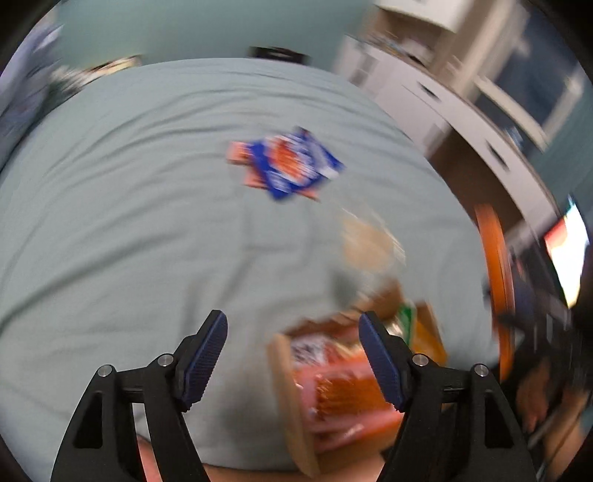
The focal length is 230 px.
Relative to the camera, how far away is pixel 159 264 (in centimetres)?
22.7

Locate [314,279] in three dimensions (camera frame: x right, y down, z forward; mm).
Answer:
(26, 31, 275)

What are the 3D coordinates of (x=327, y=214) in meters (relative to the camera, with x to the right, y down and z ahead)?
(0.050, -0.059, 0.333)

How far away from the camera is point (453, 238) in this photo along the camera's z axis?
41.3 cm

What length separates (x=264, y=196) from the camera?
0.317 m

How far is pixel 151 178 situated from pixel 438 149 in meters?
1.319

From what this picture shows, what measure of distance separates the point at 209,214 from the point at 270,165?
0.385 ft

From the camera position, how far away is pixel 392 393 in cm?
6.7

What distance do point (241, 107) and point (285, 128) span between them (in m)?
0.127

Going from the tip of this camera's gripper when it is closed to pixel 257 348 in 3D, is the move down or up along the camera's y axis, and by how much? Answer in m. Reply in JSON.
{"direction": "down", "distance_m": 0.061}

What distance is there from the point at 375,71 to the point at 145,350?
1805 millimetres

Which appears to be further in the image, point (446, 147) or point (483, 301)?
point (446, 147)

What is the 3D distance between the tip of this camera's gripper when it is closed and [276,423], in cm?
14.5

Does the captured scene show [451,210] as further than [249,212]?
Yes

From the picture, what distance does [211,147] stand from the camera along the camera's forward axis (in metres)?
0.341

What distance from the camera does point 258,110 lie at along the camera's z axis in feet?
1.446

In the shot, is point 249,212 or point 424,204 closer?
point 249,212

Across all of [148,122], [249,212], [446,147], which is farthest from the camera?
[446,147]

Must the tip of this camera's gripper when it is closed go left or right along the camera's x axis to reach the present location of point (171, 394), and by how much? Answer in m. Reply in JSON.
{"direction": "left", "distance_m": 0.040}

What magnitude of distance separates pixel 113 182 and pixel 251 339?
304 millimetres

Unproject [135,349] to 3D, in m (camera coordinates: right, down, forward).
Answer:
(-0.159, 0.096, 0.177)

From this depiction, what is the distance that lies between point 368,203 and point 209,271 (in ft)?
0.912

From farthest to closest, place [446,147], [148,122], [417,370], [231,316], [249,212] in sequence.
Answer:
[446,147], [148,122], [249,212], [231,316], [417,370]

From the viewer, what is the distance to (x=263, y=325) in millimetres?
232

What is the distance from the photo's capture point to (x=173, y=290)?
21.9 cm

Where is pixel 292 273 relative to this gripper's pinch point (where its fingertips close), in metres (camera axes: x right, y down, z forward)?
(-0.001, -0.012, 0.140)

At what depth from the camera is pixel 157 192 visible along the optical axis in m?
0.271
